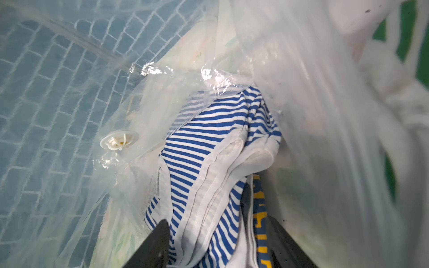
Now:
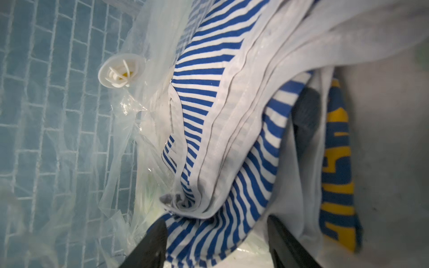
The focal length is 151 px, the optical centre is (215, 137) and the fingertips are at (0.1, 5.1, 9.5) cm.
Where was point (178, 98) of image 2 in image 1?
[167, 168]
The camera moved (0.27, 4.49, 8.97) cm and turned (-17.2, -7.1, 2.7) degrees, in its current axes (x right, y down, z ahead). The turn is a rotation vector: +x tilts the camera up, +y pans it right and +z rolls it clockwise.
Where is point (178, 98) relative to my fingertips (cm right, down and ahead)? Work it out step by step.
Same point in image 1: (167, 168)
Lens distortion: small, but non-square pixels can throw off triangulation
Depth ≈ 18.3 cm
Right of the camera ≈ -4.5 cm
Down from the camera ≈ -4.5 cm
Offset = (right, down, depth) - fingertips = (-4.5, -4.5, 18.3) - (0.1, 5.1, 9.5) = (-4.6, -9.6, 8.8) cm
Would the fingertips close on that exact spot? no
